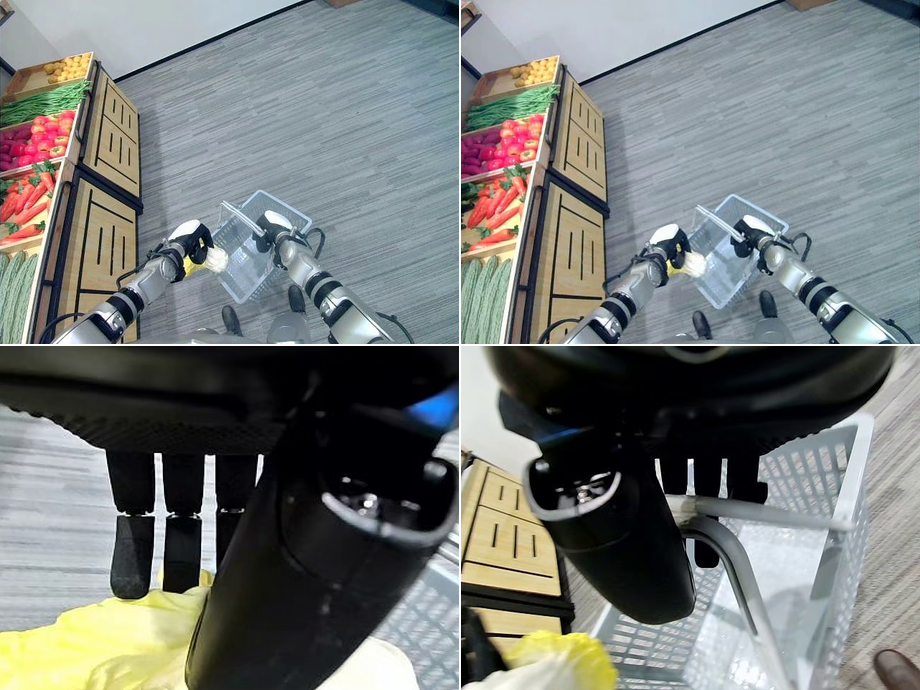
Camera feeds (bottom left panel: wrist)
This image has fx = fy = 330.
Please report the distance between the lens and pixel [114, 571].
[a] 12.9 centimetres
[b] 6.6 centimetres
a
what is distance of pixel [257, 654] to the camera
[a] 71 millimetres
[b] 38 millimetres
a
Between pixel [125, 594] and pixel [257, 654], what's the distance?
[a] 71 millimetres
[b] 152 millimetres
a
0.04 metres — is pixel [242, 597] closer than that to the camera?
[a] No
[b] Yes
a
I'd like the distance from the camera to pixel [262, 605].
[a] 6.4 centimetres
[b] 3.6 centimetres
a
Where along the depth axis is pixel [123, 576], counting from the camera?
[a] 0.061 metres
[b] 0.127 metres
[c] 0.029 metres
b
